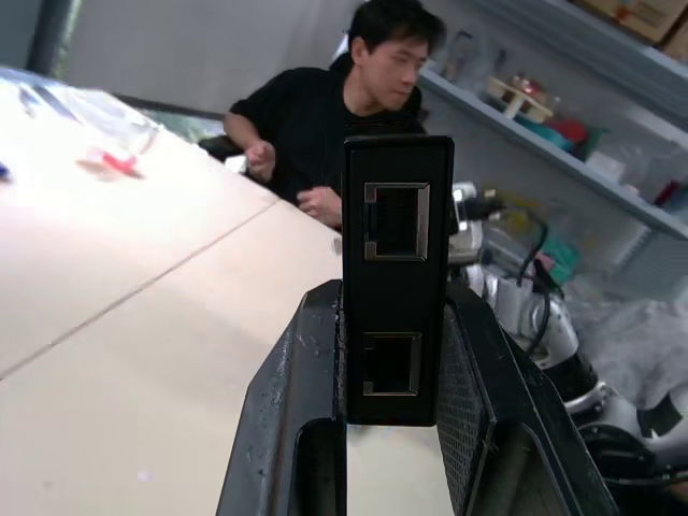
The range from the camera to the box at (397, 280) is 8.3 cm.
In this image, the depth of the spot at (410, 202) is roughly 8.0 cm.
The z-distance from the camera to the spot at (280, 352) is 7.2 cm.
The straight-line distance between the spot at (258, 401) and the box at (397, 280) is 3.4 cm.
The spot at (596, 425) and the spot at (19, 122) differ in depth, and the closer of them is the spot at (596, 425).
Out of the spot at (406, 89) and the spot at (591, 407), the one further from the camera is the spot at (406, 89).
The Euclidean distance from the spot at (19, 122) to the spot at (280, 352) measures 65.3 cm.
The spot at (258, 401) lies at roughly 6.5 cm from the camera.
